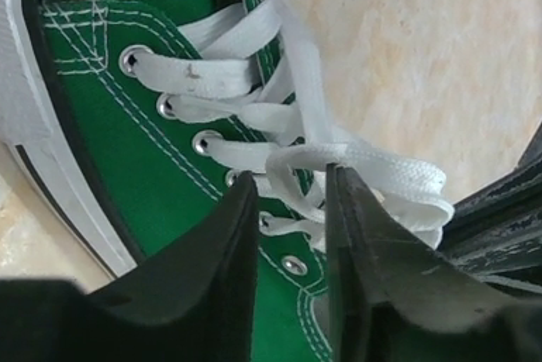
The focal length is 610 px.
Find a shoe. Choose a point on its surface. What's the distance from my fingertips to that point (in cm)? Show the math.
Where the fingertips would meet: at (298, 182), depth ≈ 14.9 cm
Shoe: at (145, 52), depth ≈ 16.0 cm
Forward = object depth - fingertip depth = 16.0 - 14.9 = 1.1 cm
Right of the fingertips ≈ -4.0 cm
Down from the fingertips ≈ -3.3 cm
Total distance = √(forward² + right² + down²) = √(1.1² + (-4.0)² + (-3.3)²) = 5.3 cm
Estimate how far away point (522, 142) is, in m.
0.634
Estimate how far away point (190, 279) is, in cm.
8.1
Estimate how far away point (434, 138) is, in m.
0.435
